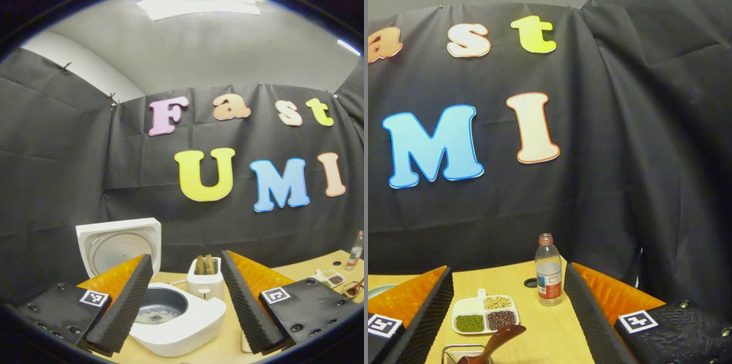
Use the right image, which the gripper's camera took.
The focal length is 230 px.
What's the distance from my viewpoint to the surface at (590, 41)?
about 860 millimetres
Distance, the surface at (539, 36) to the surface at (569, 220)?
about 950 millimetres
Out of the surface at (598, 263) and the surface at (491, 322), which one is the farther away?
the surface at (598, 263)
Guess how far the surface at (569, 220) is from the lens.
about 891 millimetres
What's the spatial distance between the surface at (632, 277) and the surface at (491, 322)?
about 576 millimetres
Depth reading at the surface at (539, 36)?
about 846 millimetres
